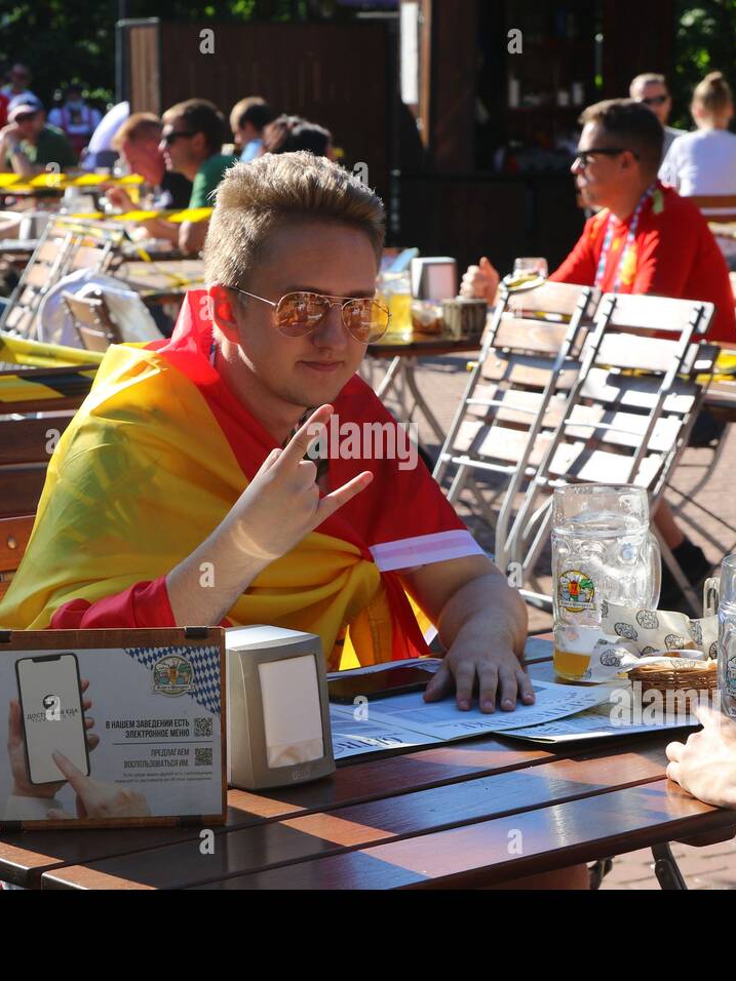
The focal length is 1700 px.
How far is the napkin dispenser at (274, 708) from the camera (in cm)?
215.8
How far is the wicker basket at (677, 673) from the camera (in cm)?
250.4
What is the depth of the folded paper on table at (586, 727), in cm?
239.3
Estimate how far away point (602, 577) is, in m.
2.78
